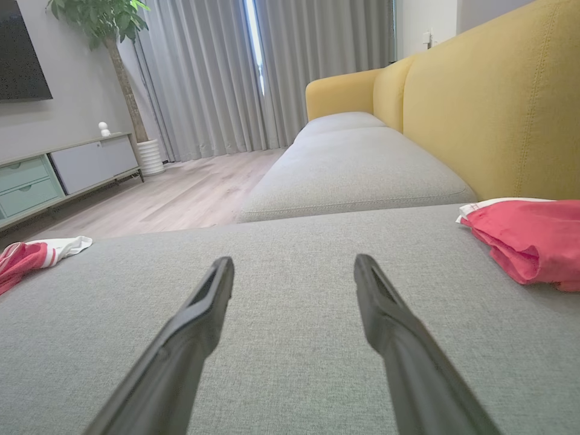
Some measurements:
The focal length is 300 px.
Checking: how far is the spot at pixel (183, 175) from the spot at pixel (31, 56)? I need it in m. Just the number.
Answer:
1.46
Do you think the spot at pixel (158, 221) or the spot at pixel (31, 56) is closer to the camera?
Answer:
spot at pixel (158, 221)
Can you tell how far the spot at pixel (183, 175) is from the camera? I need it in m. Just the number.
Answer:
3.11
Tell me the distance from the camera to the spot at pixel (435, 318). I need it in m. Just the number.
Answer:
0.24
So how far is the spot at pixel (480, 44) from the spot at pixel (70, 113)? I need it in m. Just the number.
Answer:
3.21
